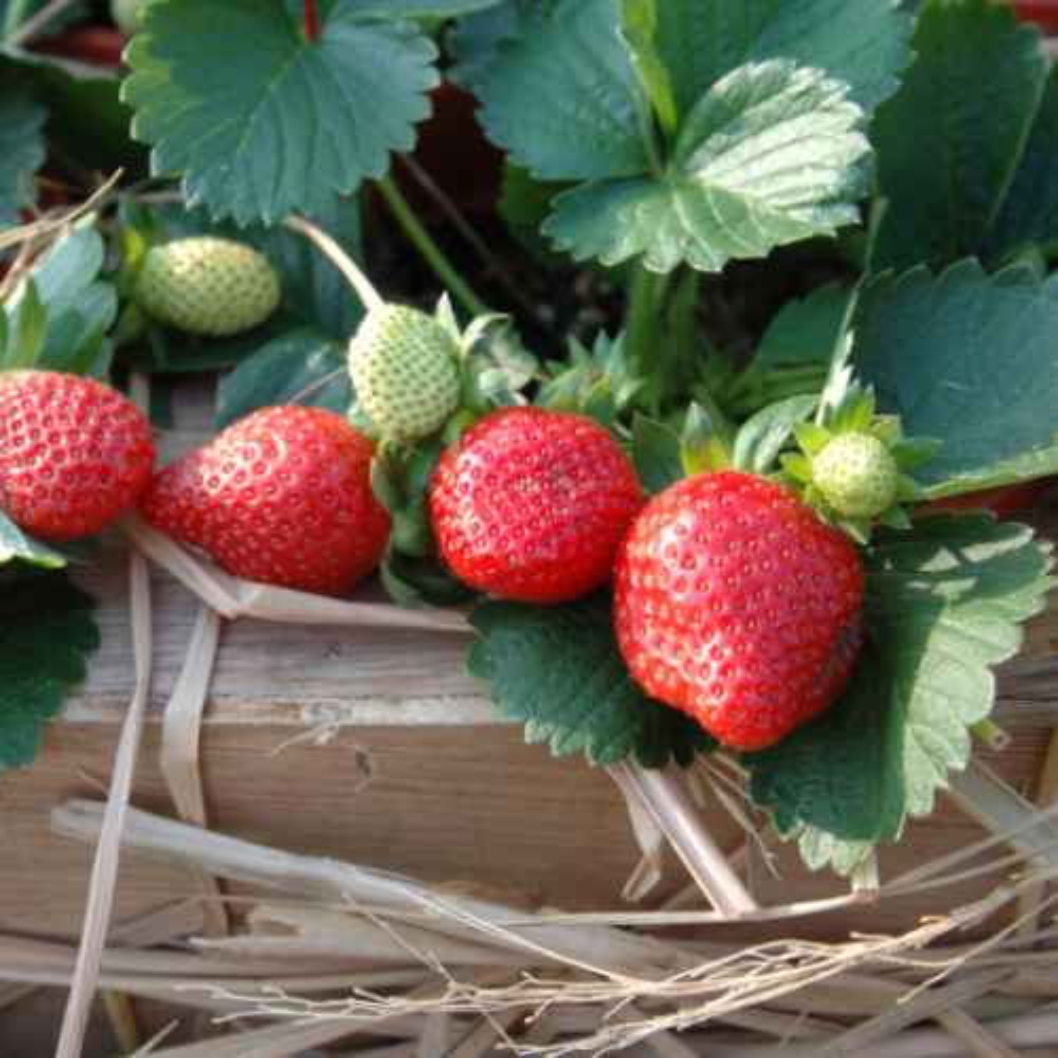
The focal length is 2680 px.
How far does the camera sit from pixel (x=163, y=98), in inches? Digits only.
17.0
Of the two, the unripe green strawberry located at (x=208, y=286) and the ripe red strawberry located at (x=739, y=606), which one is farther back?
unripe green strawberry
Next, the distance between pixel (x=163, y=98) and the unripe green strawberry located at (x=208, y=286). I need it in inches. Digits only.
1.3
